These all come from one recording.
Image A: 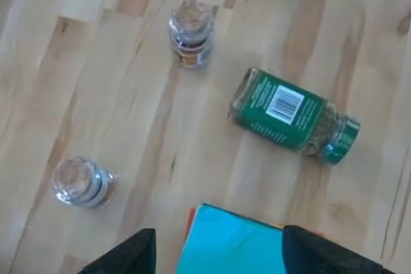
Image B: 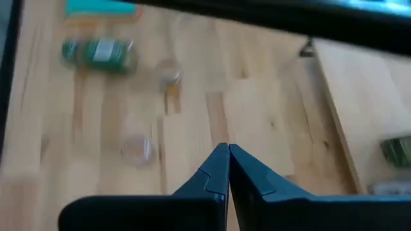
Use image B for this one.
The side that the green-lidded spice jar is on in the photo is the left.
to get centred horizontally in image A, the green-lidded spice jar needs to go left.
